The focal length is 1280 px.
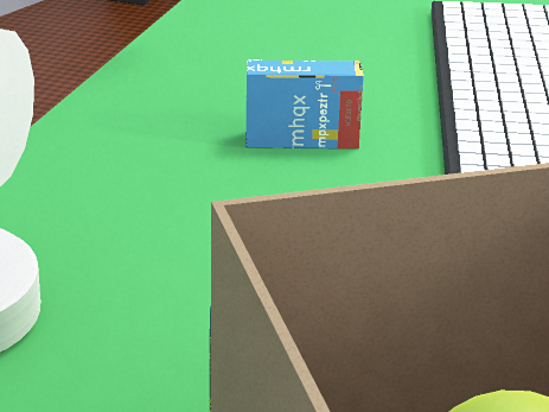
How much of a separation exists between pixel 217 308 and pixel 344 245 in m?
0.064

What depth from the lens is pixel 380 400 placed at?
2.080ft

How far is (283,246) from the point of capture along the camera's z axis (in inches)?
22.62

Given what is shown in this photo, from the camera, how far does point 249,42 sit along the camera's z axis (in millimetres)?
1174

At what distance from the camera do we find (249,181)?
0.938 metres

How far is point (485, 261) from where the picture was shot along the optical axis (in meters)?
0.611

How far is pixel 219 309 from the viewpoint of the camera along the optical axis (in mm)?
566

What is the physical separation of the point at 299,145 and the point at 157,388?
1.038 ft

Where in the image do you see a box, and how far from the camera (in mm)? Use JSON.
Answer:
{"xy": [304, 103], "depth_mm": 967}

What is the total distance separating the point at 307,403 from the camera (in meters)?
0.443

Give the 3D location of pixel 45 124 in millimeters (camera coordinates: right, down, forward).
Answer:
(-183, -65, 1014)

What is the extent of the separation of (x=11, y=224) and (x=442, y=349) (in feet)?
1.188

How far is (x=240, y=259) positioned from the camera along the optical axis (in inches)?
20.36

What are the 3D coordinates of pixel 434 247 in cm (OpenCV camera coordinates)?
(7.4, 1.9, 59.8)
